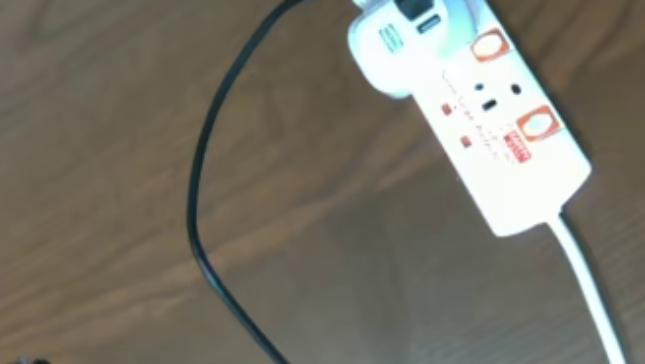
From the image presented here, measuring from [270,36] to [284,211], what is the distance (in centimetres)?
12.0

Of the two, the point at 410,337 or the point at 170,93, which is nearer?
the point at 410,337

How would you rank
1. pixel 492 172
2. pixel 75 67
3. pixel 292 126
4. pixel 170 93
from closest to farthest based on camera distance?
pixel 492 172
pixel 292 126
pixel 170 93
pixel 75 67

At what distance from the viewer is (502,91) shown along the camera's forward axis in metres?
0.363

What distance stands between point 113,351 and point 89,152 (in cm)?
14.7

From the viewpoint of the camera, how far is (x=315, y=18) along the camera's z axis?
1.394 feet

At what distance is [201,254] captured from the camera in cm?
43.8

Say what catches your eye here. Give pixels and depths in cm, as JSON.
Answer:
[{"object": "socket", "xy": [476, 79], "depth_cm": 36.6}, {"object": "charger", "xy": [445, 22], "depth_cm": 34.2}]

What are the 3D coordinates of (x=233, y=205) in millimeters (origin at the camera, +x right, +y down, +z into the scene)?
(-61, 16, 439)

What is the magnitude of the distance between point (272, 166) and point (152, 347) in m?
0.156

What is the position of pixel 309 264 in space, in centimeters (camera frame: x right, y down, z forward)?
(-0.8, 5.4, 41.9)

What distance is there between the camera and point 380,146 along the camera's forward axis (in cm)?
40.6

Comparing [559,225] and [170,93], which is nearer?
[559,225]

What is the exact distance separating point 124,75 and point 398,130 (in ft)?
0.697

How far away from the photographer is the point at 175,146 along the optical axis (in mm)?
457

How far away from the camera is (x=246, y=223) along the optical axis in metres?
0.435

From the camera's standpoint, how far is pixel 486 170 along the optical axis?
361 mm

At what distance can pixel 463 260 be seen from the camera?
1.265 feet
